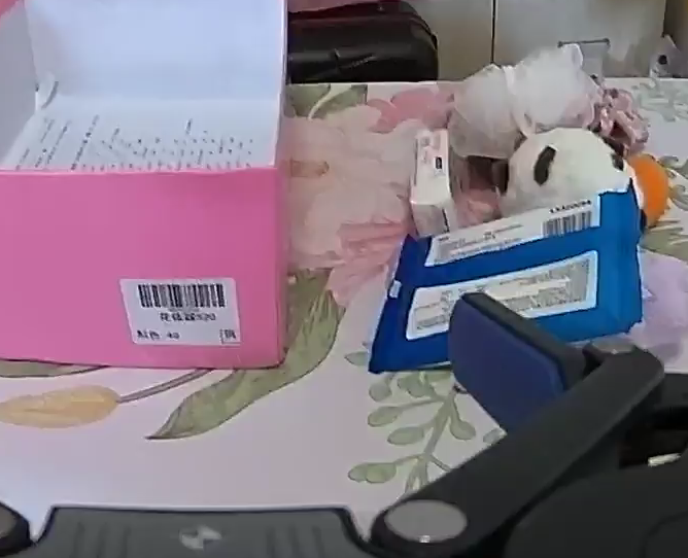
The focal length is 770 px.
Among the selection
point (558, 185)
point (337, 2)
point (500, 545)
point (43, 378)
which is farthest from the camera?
point (337, 2)

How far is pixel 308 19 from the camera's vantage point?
1.076 meters

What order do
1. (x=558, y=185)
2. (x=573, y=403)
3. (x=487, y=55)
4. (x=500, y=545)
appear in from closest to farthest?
(x=500, y=545)
(x=573, y=403)
(x=558, y=185)
(x=487, y=55)

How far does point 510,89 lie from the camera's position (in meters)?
0.430

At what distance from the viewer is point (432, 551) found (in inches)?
2.54

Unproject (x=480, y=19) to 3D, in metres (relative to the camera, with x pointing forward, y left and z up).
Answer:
(1.250, -0.244, 0.431)

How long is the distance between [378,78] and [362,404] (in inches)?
30.25

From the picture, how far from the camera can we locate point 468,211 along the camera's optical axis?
458mm

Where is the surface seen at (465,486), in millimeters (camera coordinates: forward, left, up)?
(74, -12, -21)

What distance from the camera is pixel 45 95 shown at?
0.560 metres

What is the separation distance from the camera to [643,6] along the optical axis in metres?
1.272

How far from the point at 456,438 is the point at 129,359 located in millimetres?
156

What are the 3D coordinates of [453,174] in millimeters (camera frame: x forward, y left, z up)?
(452, -66, 60)

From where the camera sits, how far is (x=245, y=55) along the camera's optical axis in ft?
1.818

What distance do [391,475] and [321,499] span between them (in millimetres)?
31

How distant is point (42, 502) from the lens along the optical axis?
294 mm

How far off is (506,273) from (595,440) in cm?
27.4

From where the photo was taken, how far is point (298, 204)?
0.477m

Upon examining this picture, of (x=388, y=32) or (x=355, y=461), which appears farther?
(x=388, y=32)

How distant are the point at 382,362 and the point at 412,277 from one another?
4.9 centimetres

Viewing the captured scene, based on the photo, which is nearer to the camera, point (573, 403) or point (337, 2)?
point (573, 403)

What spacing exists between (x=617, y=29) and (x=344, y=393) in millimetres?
1175
